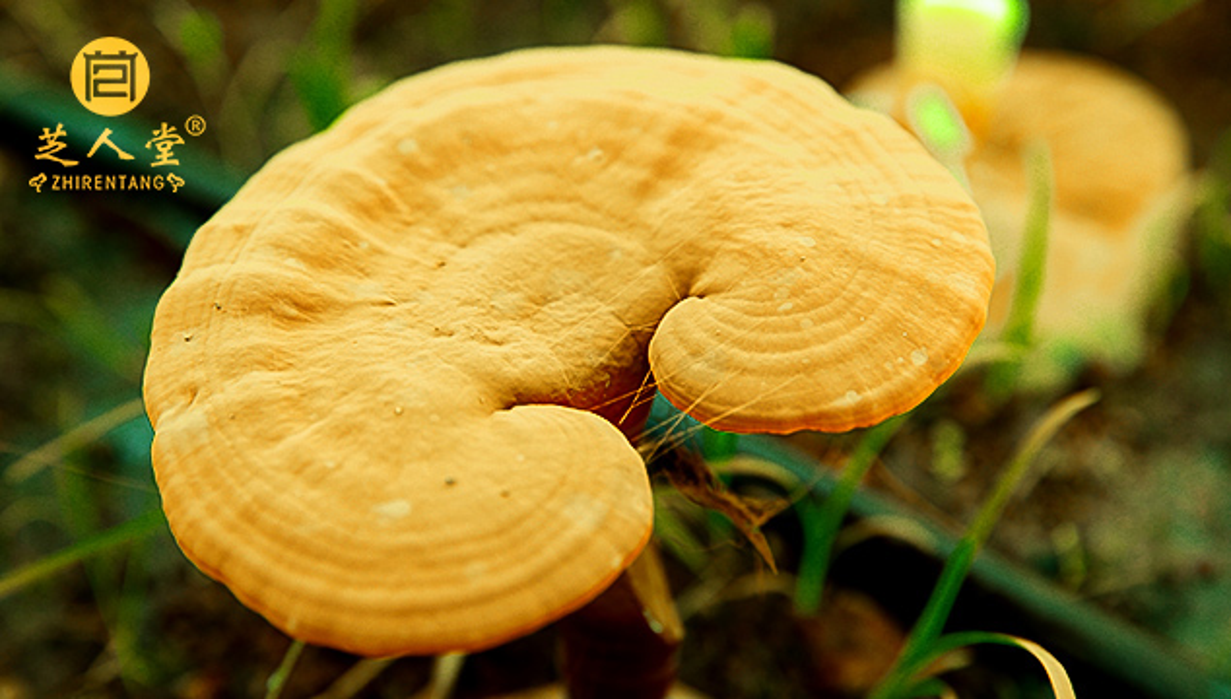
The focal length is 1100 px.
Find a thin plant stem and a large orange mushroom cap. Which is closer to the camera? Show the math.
Thin plant stem: pixel (1028, 270), depth ≈ 23.2 cm
Large orange mushroom cap: pixel (531, 323), depth ≈ 15.0 cm
Compare the depths: 15.0 < 23.2
Closer: large orange mushroom cap
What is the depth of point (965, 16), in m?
0.248
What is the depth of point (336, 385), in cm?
14.0
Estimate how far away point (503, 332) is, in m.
0.148
